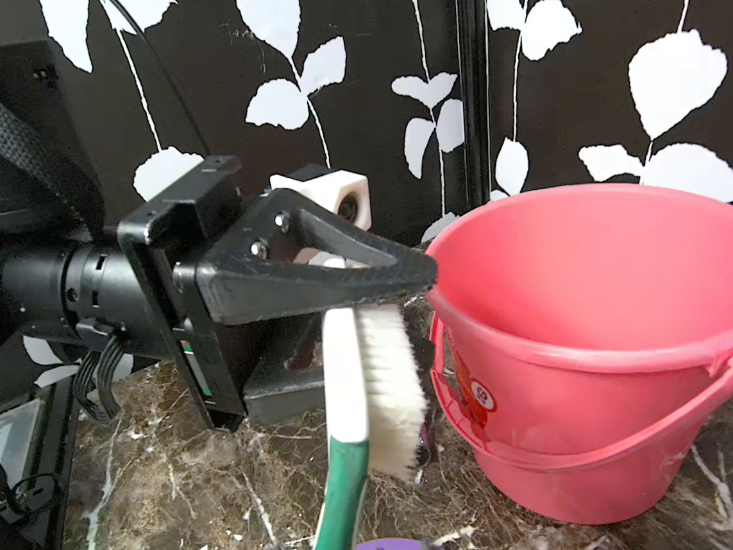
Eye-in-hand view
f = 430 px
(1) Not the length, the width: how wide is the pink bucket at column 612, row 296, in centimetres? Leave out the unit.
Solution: 20.7
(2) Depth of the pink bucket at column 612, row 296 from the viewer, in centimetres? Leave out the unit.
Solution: 36.3
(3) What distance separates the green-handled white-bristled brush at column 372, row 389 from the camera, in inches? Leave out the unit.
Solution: 5.0
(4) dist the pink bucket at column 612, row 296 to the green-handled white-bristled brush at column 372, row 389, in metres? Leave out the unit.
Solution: 0.324
